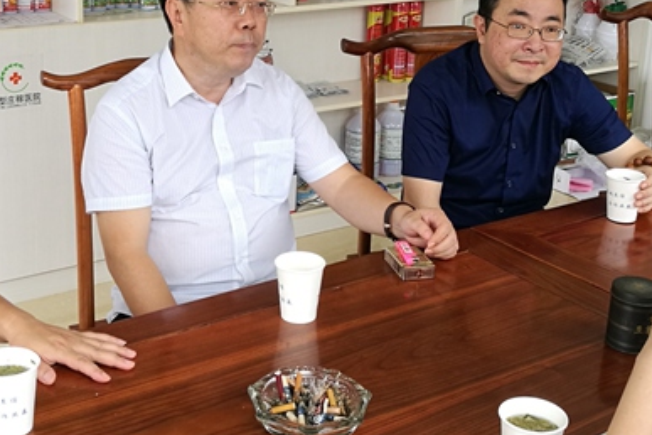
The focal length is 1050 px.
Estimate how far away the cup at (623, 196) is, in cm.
202.6
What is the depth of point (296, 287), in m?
1.534
